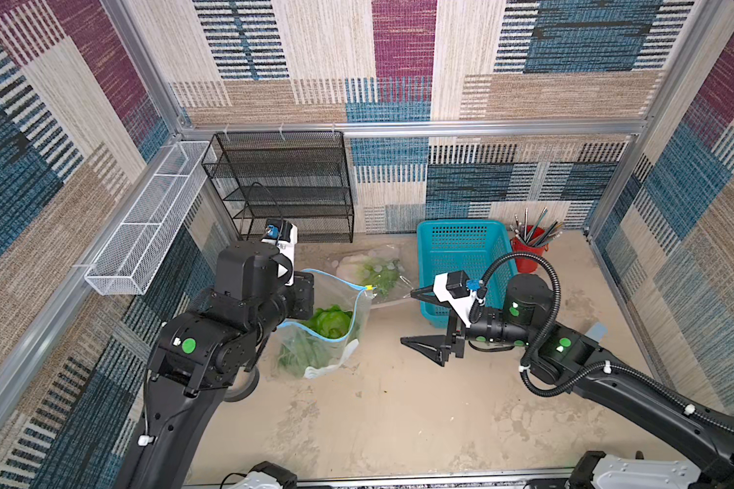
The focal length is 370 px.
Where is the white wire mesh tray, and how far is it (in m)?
(163, 204), 0.829 m
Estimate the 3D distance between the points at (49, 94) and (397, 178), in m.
0.75
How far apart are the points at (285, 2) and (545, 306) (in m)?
0.76
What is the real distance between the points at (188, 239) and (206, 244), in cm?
9.5
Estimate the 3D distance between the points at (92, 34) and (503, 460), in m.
1.17
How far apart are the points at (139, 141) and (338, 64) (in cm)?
47.4
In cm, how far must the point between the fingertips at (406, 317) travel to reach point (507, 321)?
16.5
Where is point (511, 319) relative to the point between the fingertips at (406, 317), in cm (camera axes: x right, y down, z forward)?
15.2, -0.7, -8.5
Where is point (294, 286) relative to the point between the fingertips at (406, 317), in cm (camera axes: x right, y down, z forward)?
-16.5, -5.5, -8.5
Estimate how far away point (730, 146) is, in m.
0.74
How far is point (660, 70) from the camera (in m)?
0.87
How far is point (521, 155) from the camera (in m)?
1.06
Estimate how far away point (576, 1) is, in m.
0.76
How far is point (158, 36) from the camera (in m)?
0.79
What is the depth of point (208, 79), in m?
0.86
